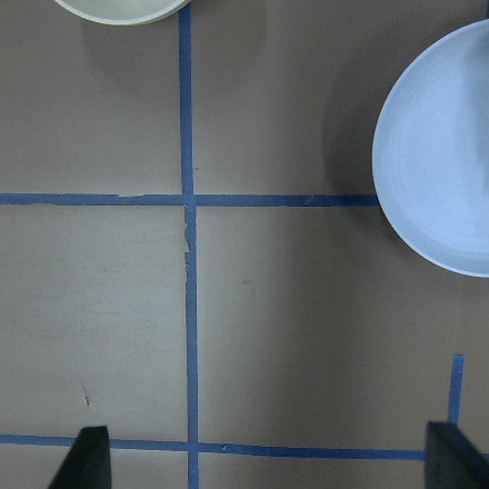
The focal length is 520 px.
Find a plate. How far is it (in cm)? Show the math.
Position in the image: (449, 117)
Opposite edges: (452, 33), (485, 276)
Span in the image = √((485 - 452)² + (276 - 33)²) = 245 px
True span ≈ 19.2 cm
Distance from the camera = focal length × true span / span in the image = 520 × 19.2 / 245 = 40.8 cm
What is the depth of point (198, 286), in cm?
46.9
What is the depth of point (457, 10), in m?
0.409
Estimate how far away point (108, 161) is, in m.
0.452
